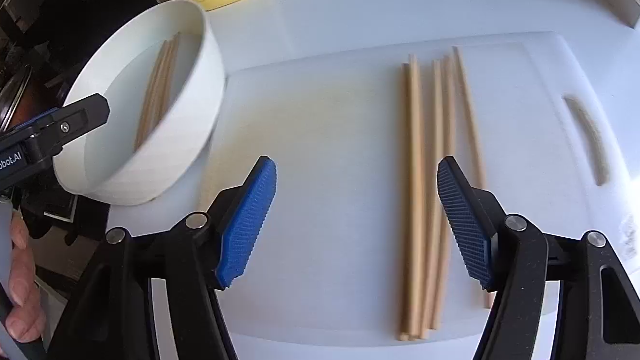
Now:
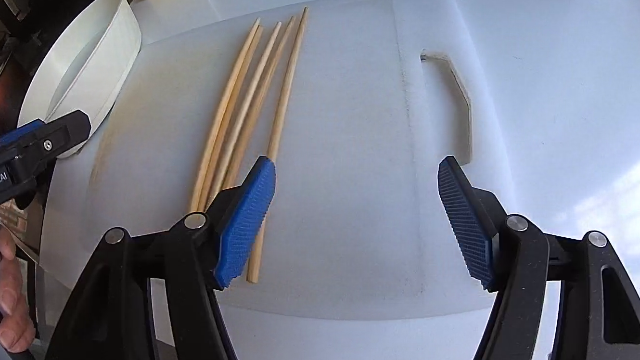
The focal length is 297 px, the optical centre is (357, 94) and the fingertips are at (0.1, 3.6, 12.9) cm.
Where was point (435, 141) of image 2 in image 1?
[587, 171]
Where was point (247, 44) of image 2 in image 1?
[413, 83]
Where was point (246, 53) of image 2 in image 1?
[417, 93]
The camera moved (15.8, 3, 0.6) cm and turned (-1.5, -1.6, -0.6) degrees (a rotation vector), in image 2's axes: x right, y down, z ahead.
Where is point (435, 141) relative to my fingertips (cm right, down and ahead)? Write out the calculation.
Same point in image 1: (587, 171)
Lens distortion: too large to triangulate
Depth by eye: about 18.6 cm
Right of the camera: about 5.1 cm
Down from the camera: about 3.1 cm
From the fingertips = (right, down, depth) - fingertips = (5.1, 3.1, 18.6) - (0.1, 3.6, 12.9) = (5.0, -0.5, 5.7) cm
Between the fingers? no
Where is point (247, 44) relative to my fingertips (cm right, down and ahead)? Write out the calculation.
Same point in image 1: (413, 83)
Lens distortion: small
With the camera's turn undone = (413, 83) rotated by (1.5, 1.6, 0.6) degrees = (422, 76)
Parallax in x = 422 - 247 = 175 px
Pixels from centre = 422 - 357 = 65 px
Depth = (focal length * move right - pixels from centre * move ahead) / parallax = (297 * 15.8 - 65 * 0.6) / 175 = (4692.6 - 39) / 175 = 4653.6 / 175 = 26.6 cm
Right of the camera: about -10.5 cm
Down from the camera: about -4.7 cm
From the fingertips = (right, down, depth) - fingertips = (-10.5, -4.7, 26.6) - (0.1, 3.6, 12.9) = (-10.6, -8.3, 13.7) cm
Between the fingers? no
